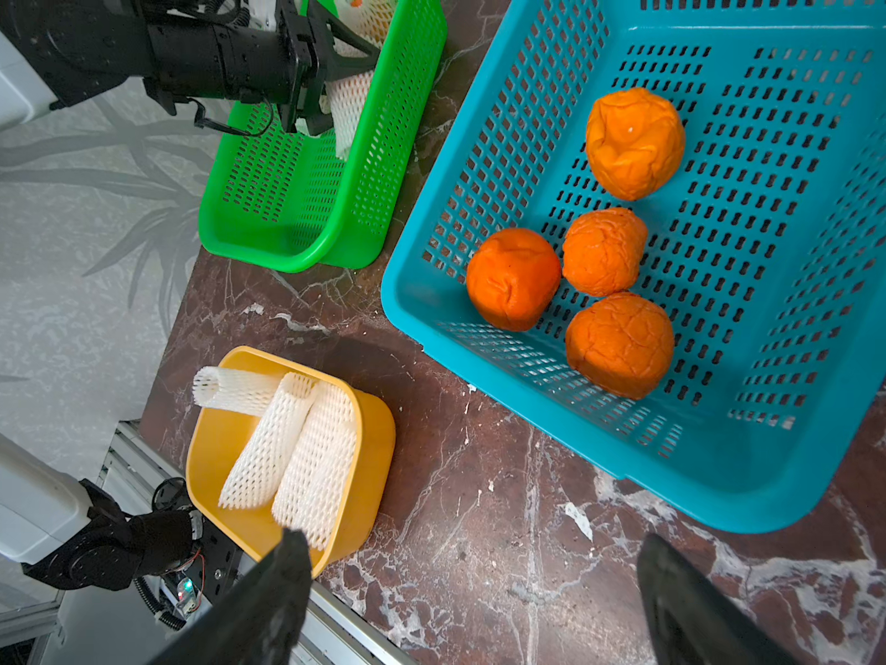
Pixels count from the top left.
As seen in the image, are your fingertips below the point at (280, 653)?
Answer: no
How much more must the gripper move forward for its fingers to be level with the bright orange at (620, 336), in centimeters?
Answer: 14.4
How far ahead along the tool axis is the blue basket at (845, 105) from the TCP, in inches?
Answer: 9.0
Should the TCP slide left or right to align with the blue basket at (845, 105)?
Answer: right
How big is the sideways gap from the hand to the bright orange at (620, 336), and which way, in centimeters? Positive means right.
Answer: +9.1
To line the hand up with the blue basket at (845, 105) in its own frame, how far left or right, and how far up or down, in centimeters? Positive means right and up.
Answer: +25.1, +10.5
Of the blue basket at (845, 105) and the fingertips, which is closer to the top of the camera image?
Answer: the blue basket at (845, 105)
